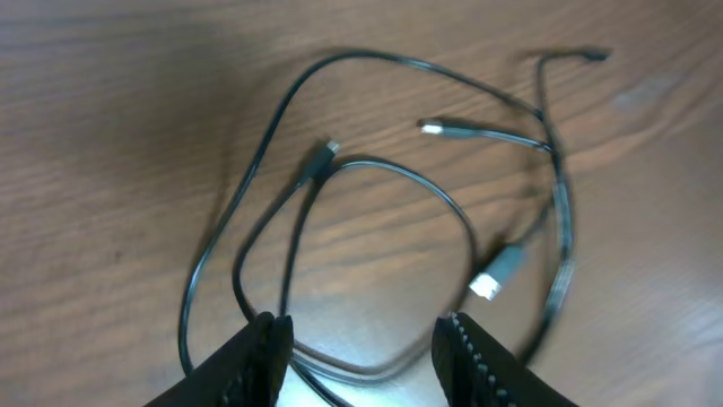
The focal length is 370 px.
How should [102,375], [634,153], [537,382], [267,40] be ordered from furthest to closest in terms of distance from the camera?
[634,153], [267,40], [102,375], [537,382]

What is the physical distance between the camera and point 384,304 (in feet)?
0.773

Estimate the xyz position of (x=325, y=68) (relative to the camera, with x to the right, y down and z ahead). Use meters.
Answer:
(-0.026, -0.090, 0.244)

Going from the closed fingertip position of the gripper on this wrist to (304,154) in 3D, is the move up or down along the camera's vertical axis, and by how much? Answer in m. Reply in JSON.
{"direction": "up", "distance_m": 0.065}

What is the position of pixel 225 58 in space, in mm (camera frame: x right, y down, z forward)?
(-87, -91, 228)

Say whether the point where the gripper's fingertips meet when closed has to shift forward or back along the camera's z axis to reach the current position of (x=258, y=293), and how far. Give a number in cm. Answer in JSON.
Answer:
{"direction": "forward", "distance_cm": 12.1}

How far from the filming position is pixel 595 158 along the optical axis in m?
0.294

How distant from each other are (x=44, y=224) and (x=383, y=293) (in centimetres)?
19.3

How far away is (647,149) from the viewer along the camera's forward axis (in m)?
0.310

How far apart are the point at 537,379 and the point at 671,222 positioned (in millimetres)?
336

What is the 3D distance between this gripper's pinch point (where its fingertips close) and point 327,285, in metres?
0.135

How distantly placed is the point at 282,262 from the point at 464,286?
123 mm

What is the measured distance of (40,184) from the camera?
195mm

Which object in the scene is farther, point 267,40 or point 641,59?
point 641,59

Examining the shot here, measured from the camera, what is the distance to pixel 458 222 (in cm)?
25.6

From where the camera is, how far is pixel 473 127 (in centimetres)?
26.8

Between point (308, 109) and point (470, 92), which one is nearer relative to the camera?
point (308, 109)

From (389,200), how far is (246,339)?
17.6 centimetres

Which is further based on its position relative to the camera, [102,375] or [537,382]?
[102,375]

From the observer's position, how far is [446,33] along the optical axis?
27.2cm

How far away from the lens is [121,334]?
196 mm

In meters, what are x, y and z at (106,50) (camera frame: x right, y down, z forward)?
(-0.150, -0.089, 0.211)

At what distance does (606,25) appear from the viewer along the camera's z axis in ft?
1.034

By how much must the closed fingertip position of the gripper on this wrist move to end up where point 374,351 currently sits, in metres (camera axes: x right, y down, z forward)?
(0.007, 0.059, 0.135)

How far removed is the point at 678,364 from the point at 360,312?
0.268m

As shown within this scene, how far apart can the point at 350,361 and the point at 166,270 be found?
12.1 centimetres

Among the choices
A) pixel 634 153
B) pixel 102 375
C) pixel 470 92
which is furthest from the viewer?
pixel 634 153
